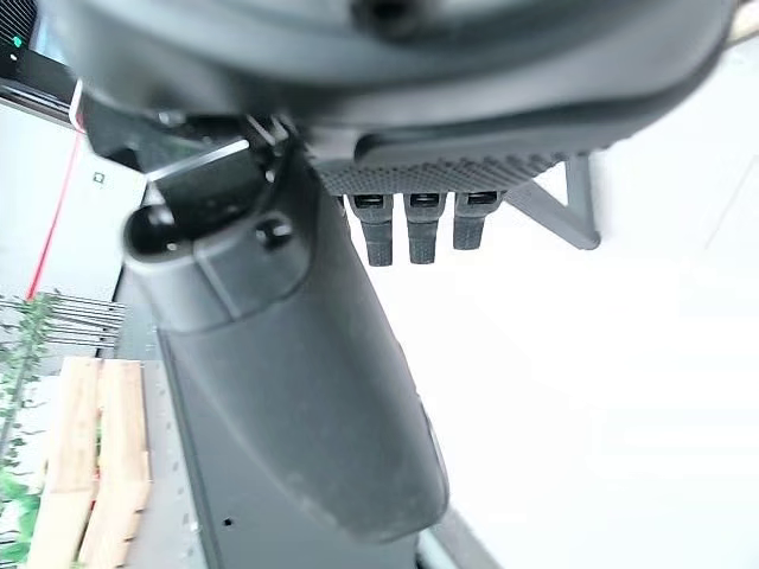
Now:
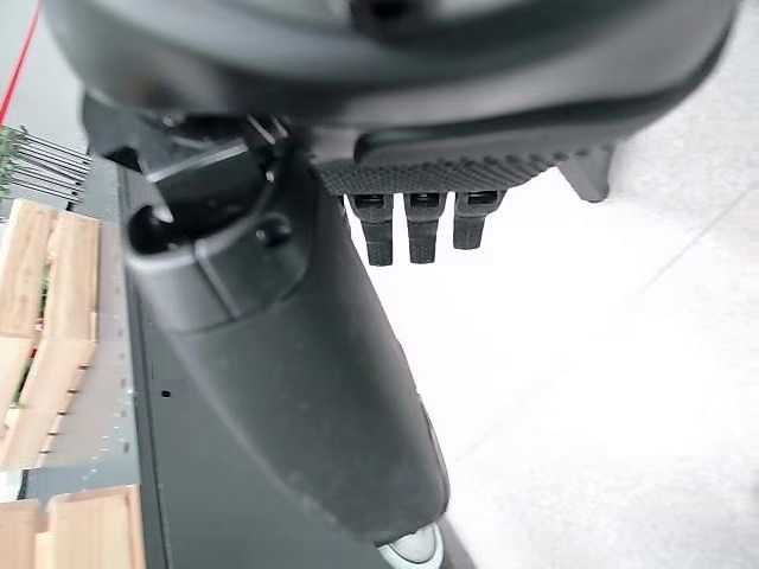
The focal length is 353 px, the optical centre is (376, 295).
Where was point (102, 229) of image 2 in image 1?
[144, 369]
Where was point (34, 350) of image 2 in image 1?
[93, 502]
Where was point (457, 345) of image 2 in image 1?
[502, 412]
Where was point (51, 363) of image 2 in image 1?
[108, 512]
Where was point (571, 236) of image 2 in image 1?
[579, 285]
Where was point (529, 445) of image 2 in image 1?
[608, 504]
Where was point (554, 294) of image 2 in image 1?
[581, 341]
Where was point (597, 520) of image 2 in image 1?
out of view
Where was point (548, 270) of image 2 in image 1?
[568, 320]
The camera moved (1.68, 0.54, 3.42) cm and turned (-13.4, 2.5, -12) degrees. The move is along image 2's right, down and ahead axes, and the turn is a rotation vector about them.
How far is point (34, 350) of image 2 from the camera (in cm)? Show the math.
In image 1: (93, 502)
Lens distortion: small
Without the rotation = (93, 502) rotated by (13.4, -2.5, 12) degrees = (65, 350)
Parallax in x = 65 - 34 = 31 px
Pixels from centre = 65 - 376 = -311 px
Depth = (focal length * move right - pixels from centre * move ahead) / parallax = (353 * 1.68 - (-311) * 3.42) / 31 = (593.04 - (-1063.62)) / 31 = 1656.66 / 31 = 53.4 cm
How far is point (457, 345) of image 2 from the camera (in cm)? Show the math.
In image 1: (502, 412)
Lens distortion: small
Without the rotation = (502, 412) rotated by (13.4, -2.5, 12) degrees = (462, 345)
Parallax in x = 462 - 457 = 5 px, too small to triangulate
Depth by eye: about 56.9 cm
